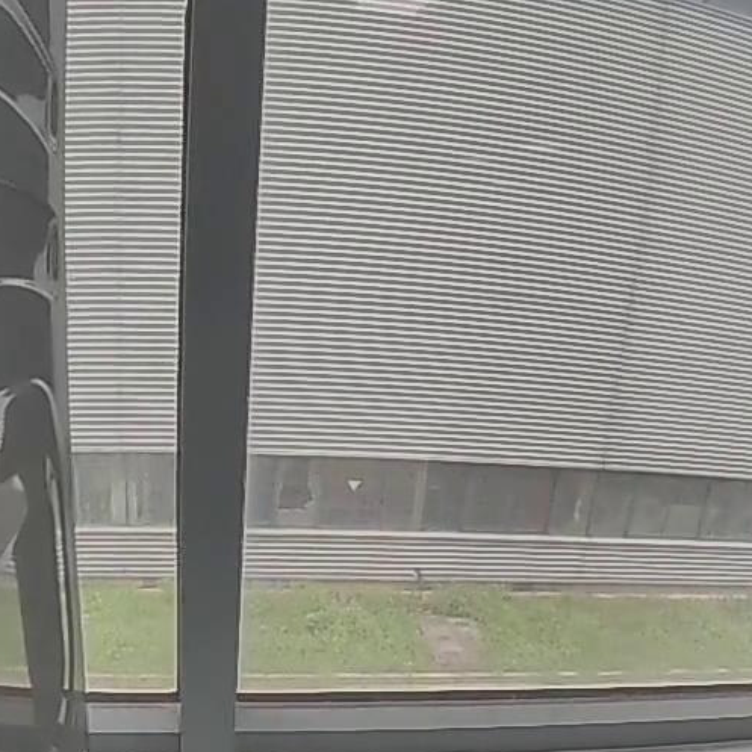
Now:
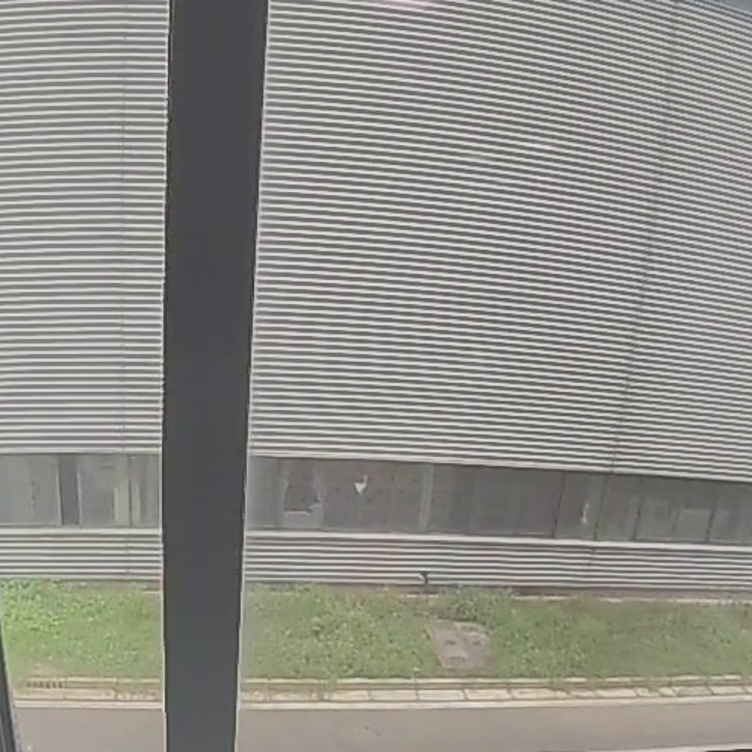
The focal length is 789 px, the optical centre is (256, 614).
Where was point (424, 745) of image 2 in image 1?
[401, 675]
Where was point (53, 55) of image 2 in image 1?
[89, 90]
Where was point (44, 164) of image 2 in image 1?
[82, 179]
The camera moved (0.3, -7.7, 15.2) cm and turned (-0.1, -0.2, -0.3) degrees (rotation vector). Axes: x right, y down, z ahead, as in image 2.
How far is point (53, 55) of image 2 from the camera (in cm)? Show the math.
Match in image 1: (89, 90)
Lens distortion: too large to triangulate
Depth by eye: about 57.0 cm
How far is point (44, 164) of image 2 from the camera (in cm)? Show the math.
Match in image 1: (82, 179)
Lens distortion: too large to triangulate
Depth by eye: about 61.5 cm
